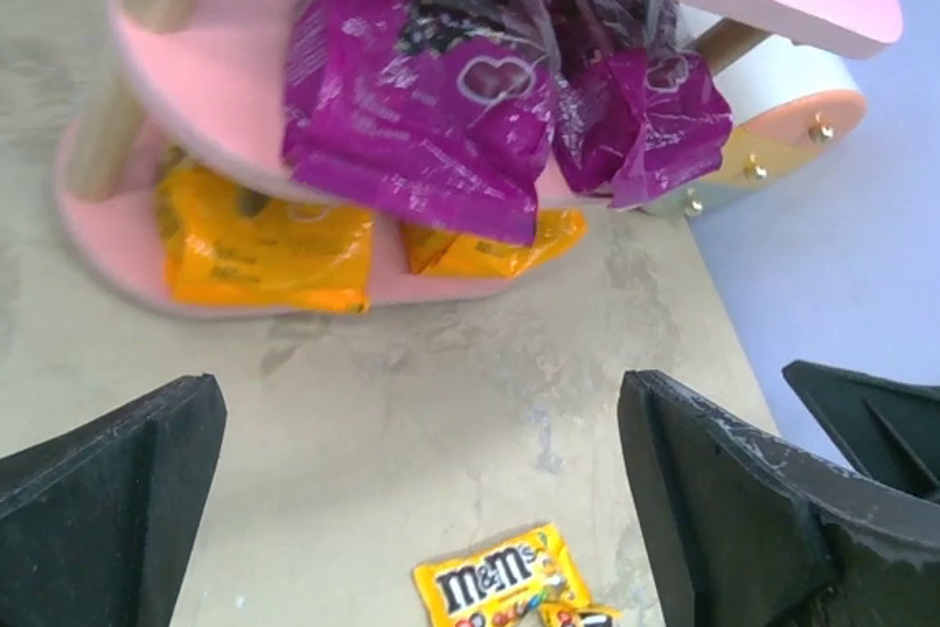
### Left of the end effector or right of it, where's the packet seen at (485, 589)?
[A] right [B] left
A

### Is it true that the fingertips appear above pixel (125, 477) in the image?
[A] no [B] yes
B

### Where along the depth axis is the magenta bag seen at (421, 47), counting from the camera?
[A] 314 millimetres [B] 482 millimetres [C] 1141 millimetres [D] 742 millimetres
A

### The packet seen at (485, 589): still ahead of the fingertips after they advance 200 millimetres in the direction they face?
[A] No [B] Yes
A

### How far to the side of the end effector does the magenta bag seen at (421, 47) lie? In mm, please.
Left: 9 millimetres.

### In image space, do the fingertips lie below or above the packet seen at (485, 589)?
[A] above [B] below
A

